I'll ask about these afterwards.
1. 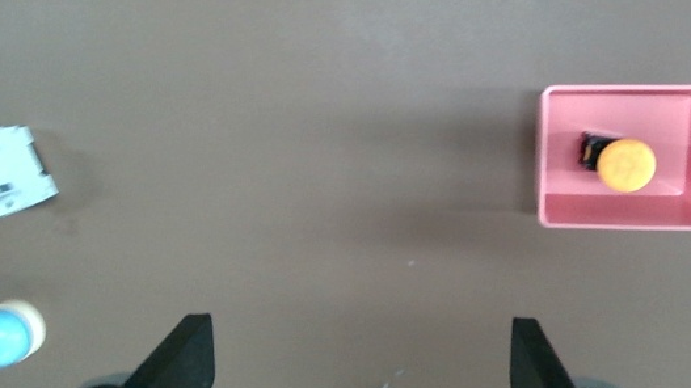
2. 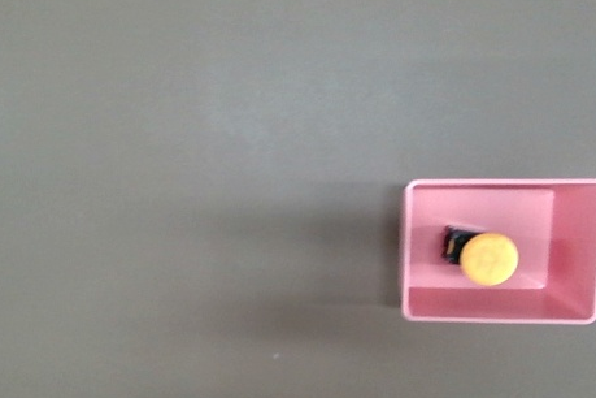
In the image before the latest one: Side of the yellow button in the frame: right.
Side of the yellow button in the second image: right.
